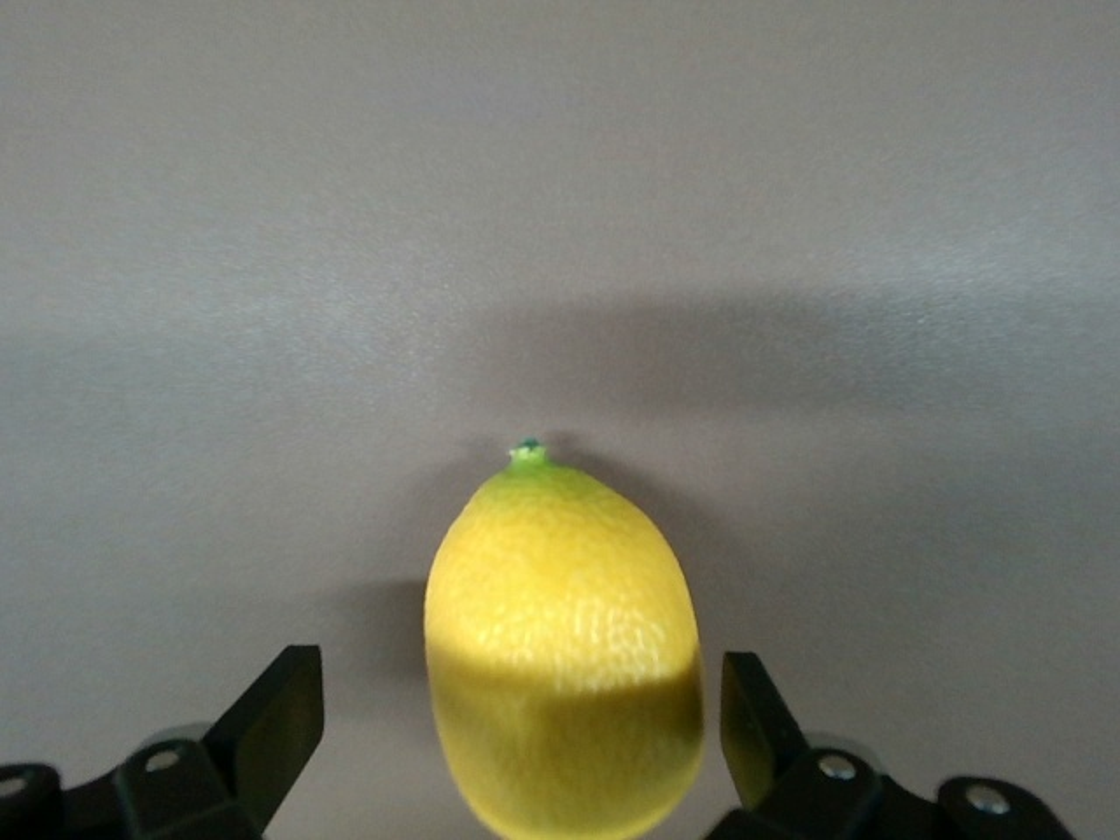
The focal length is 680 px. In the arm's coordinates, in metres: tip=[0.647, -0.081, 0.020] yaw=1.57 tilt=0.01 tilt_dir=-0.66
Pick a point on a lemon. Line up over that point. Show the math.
Lemon: pixel (562, 639)
Going straight down, the gripper lands at: (522, 683)
Gap right in the image ≈ 0.011 m
Gap up in the image ≈ 0.025 m
Image right, in the arm's axes = (cos(yaw), sin(yaw)) = (cos(1.57), sin(1.57)) = (0.001, 1.000)
Image up, in the arm's axes = (-sin(yaw), cos(yaw)) = (-1.000, 0.001)
Move = gap right × image right + gap up × image up = 0.011 × (0.001, 1.000) + 0.025 × (-1.000, 0.001) = (-0.025, 0.011) m
Target = tip + move = (0.647, -0.081) + (-0.025, 0.011) = (0.622, -0.070) m
Length of the move = √((-0.025)² + 0.011²) = 0.027 m
Lined up to begin with (within 0.02 m)? 0.027 ≥ 0.02, so no
